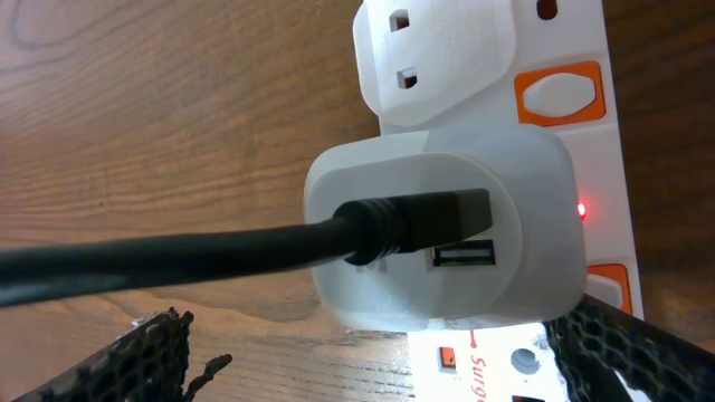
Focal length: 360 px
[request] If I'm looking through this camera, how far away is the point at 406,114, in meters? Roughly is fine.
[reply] 0.11 m
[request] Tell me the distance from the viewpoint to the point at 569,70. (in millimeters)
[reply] 93 mm
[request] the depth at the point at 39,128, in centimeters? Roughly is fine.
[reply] 30 cm
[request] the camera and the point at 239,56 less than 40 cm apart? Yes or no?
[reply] Yes
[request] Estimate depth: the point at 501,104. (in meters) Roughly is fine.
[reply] 0.10 m
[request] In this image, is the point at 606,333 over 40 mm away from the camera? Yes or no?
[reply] Yes
